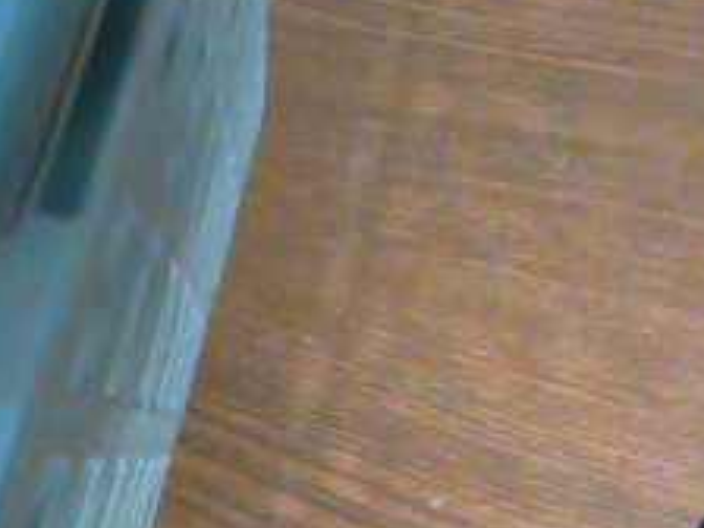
Distance (the spot at x=623, y=105, the spot at x=369, y=510) (centimetres): 15
true distance the spot at x=246, y=171 to the spot at x=303, y=284 (centimetres): 4
distance camera to the spot at x=381, y=95 (centimetres): 34
